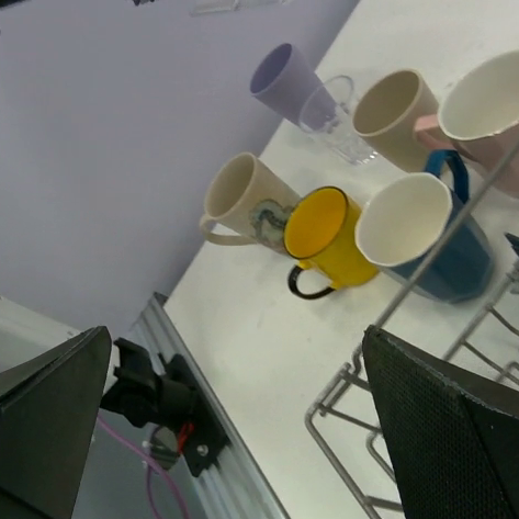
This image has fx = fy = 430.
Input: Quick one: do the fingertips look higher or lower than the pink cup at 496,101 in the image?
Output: The fingertips are lower in the image.
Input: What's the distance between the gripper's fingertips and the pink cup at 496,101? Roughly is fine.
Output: I'd put it at 34 centimeters.
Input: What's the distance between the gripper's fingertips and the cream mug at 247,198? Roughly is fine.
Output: I'd put it at 36 centimeters.
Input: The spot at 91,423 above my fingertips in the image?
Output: No.
